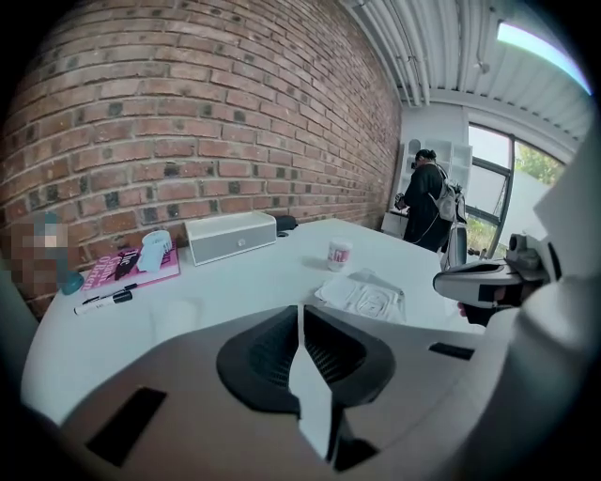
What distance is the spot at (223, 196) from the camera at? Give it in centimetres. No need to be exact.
about 41 cm
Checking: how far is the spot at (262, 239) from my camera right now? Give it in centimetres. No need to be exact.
about 40 cm
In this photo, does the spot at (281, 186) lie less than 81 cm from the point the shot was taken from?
yes
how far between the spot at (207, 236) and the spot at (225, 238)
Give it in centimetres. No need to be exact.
about 5 cm
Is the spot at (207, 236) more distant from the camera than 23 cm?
yes
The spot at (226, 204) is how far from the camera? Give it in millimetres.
about 426 mm
